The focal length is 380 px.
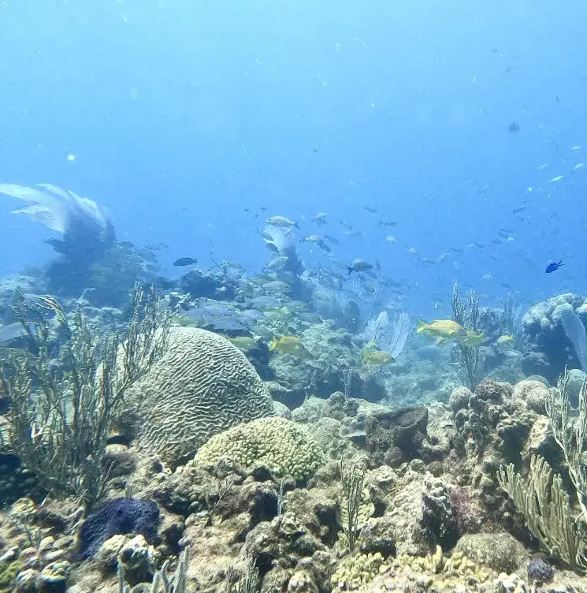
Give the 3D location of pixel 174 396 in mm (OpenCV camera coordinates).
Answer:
(-1797, 1510, 5789)

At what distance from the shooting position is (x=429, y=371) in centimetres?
1716

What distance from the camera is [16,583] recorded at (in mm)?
2717

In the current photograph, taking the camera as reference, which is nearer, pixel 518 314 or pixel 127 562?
pixel 127 562

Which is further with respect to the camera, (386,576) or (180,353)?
(180,353)

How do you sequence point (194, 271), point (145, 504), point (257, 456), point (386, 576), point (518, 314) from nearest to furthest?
point (386, 576) → point (145, 504) → point (257, 456) → point (194, 271) → point (518, 314)

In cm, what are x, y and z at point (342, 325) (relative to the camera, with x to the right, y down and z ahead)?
(274, 163, 2164)

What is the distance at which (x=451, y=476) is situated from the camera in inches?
163

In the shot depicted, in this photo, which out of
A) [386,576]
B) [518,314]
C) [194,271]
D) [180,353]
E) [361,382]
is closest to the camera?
[386,576]

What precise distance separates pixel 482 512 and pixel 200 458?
307 centimetres

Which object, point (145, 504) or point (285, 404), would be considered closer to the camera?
point (145, 504)

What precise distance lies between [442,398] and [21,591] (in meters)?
12.0

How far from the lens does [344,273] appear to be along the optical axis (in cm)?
3216

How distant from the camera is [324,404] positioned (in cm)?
813

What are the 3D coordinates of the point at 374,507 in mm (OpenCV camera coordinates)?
(815, 2139, 3895)

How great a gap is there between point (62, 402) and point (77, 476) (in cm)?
84

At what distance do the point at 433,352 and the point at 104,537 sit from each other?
63.8 ft

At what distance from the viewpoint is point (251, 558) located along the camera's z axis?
262cm

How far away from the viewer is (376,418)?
541 centimetres

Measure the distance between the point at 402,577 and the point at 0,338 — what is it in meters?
10.4

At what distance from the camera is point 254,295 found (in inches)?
679

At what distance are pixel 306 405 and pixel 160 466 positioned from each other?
4.17 meters

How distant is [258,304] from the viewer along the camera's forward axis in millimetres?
15445
